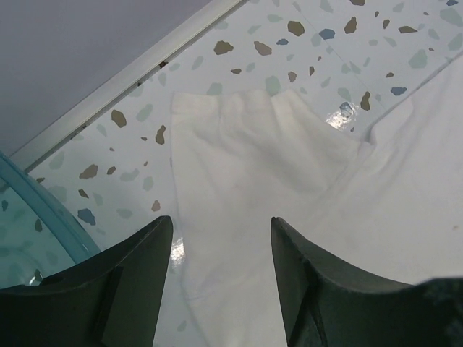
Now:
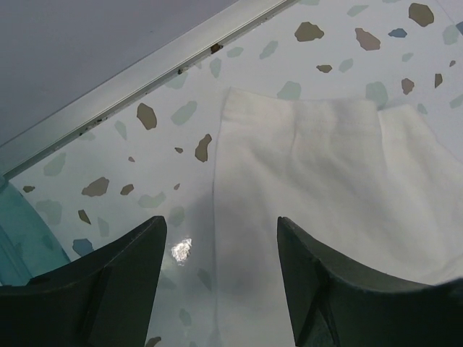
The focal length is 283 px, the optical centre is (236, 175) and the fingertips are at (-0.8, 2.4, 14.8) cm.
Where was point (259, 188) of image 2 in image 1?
[201, 156]
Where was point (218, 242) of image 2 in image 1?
[178, 197]
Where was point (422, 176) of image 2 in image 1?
[304, 134]
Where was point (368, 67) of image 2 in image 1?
[265, 67]
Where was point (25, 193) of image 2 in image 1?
[39, 183]
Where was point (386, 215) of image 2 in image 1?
[285, 161]
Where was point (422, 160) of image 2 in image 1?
[304, 124]
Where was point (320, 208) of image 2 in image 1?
[243, 163]
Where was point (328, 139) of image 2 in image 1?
[240, 118]
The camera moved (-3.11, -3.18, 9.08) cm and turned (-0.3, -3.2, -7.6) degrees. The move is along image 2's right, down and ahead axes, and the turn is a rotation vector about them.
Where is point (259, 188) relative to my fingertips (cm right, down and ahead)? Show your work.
In image 1: (201, 156)
Lens distortion: small
Without the rotation = (201, 156) rotated by (0.3, 3.2, 7.6) degrees = (220, 151)
Parallax in x = 220 - 259 = -39 px
Pixels from centre = 220 - 236 = -16 px
Depth = (focal length * move right - pixels from centre * move ahead) / parallax = (283 * (-3.11) - (-16) * 9.08) / (-39) = (-880.13 - (-145.28)) / (-39) = -734.85 / (-39) = 18.8 cm
Right of the camera = (x - centre x) * depth / focal length = (259 - 236) * 18.8 / 283 = 1.5 cm
Down from the camera = (y - centre y) * depth / focal length = (188 - 175) * 18.8 / 283 = 0.9 cm
From the fingertips = (right, down, depth) - fingertips = (1.5, 0.9, 18.8) - (-0.8, 2.4, 14.8) = (2.3, -1.5, 4.0) cm
Between the fingers? no
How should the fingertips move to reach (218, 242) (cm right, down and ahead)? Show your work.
In image 1: (178, 197)
Lens distortion: small
Without the rotation = (178, 197) rotated by (0.3, 3.2, 7.6) degrees = (192, 189)
Parallax in y = 189 - 242 = -53 px
Pixels from centre = 189 - 175 = 14 px
Depth = (focal length * move down - pixels from centre * move ahead) / parallax = (283 * (-3.18) - 14 * 9.08) / (-53) = (-899.94 - 127.12) / (-53) = -1027.06 / (-53) = 19.4 cm
Right of the camera = (x - centre x) * depth / focal length = (218 - 236) * 19.4 / 283 = -1.2 cm
Down from the camera = (y - centre y) * depth / focal length = (242 - 175) * 19.4 / 283 = 4.6 cm
From the fingertips = (right, down, depth) - fingertips = (-1.2, 4.6, 19.4) - (-0.8, 2.4, 14.8) = (-0.4, 2.2, 4.6) cm
Between the fingers? no
